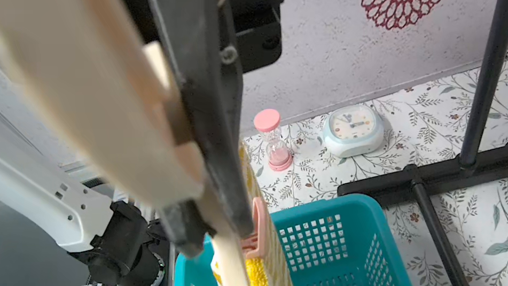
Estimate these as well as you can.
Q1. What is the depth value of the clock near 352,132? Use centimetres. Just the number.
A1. 63.3

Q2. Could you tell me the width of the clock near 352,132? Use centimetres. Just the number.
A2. 10.8

